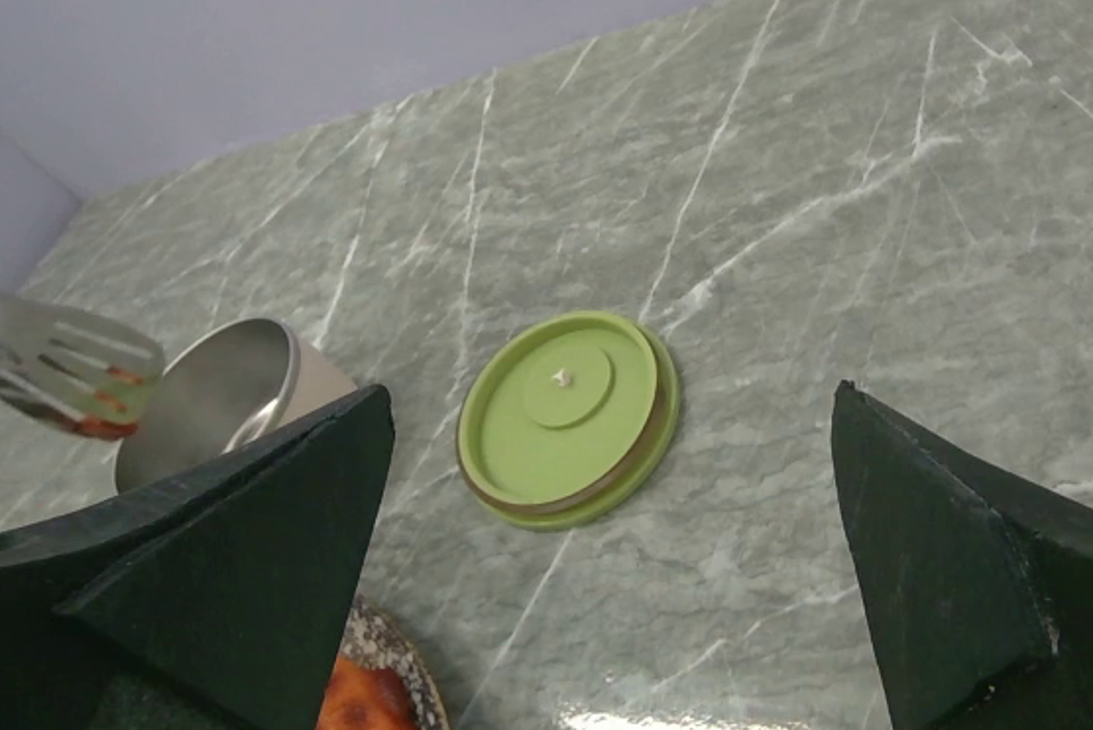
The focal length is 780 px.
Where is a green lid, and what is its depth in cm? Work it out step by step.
Location: (569, 414)
Opposite edges: (486, 501), (651, 336)
Size in pixels = √((651 - 486)² + (501 - 336)²) = 233 px
Actual size ≈ 10.7 cm
Depth = focal length · actual size / size in pixels = 780 · 10.7 / 233 = 35.8 cm
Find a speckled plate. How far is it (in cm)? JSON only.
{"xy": [372, 644], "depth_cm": 32.5}
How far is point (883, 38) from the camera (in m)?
0.452
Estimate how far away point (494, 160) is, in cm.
54.4
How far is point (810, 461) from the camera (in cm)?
31.3
